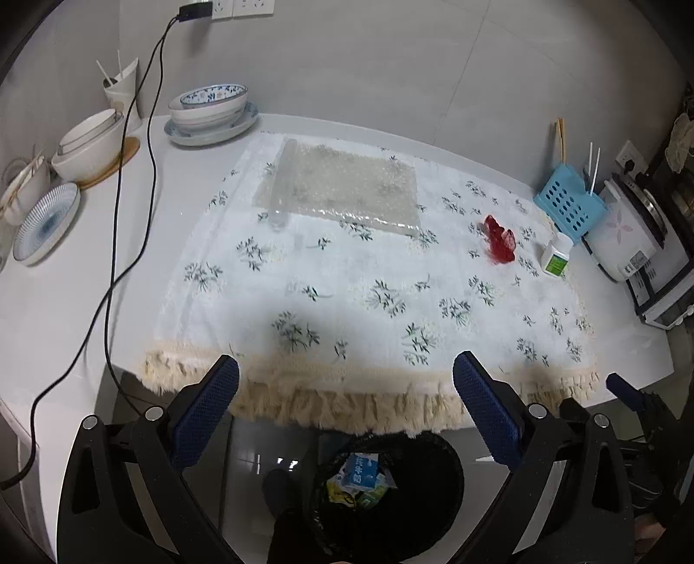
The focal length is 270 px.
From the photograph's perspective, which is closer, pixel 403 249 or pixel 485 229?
pixel 403 249

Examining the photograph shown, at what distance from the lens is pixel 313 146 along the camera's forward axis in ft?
1.332

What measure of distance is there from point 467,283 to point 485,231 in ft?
0.431

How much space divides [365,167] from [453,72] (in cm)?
28.7

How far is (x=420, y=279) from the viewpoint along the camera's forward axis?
0.983ft

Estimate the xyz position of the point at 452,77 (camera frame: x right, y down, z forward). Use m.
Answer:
(0.210, -0.405, 0.372)

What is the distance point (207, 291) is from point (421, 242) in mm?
262

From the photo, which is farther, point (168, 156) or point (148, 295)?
point (168, 156)

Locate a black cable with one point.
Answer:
(116, 208)

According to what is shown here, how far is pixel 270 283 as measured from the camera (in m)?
0.263

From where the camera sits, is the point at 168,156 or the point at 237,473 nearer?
the point at 168,156

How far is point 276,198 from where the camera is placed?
330 mm

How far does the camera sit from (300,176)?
36.3 centimetres

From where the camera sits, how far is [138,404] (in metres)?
0.248

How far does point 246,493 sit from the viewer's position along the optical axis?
0.719 metres

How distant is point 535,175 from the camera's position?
20.26 inches

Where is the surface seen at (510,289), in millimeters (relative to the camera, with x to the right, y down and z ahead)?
(230, 5, 321)

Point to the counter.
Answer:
(65,295)

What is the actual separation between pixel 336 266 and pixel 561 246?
0.357m
